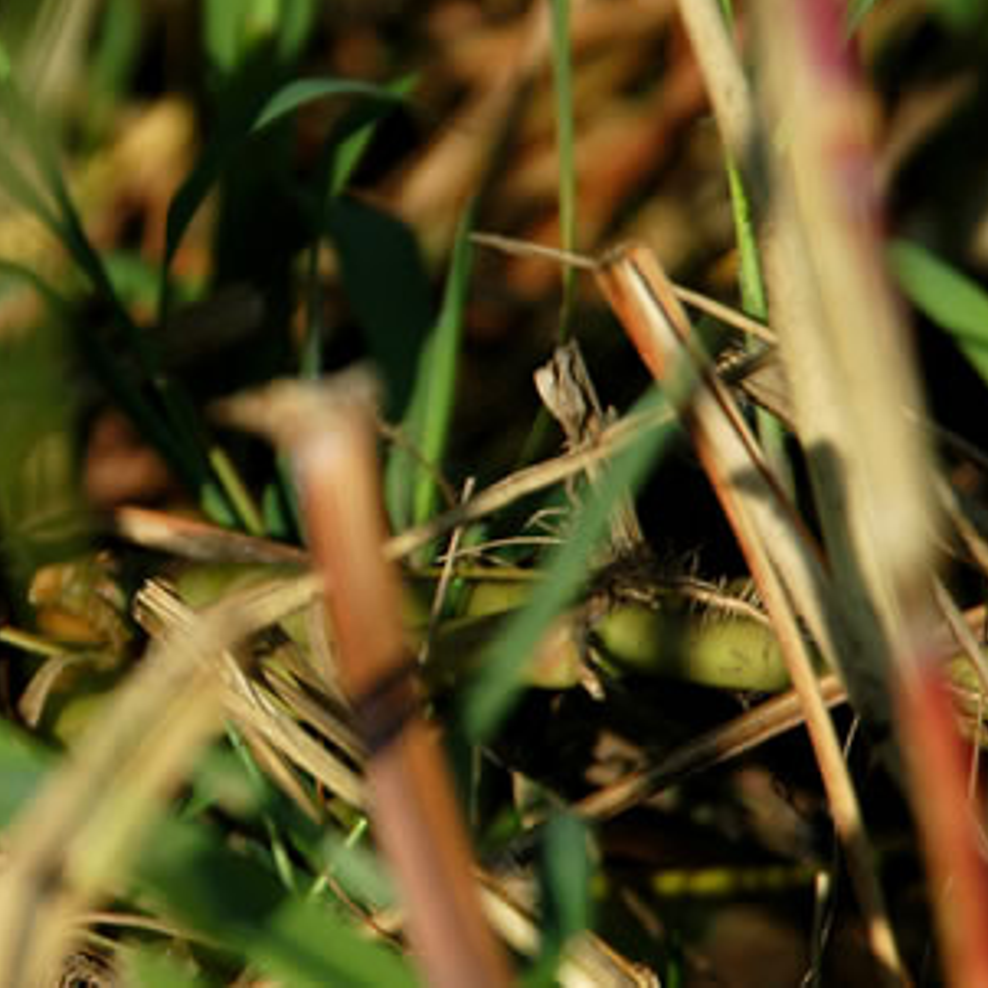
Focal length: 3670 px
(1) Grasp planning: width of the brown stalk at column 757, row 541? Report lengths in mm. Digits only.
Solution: 8
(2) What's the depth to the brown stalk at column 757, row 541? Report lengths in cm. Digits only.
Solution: 50.9
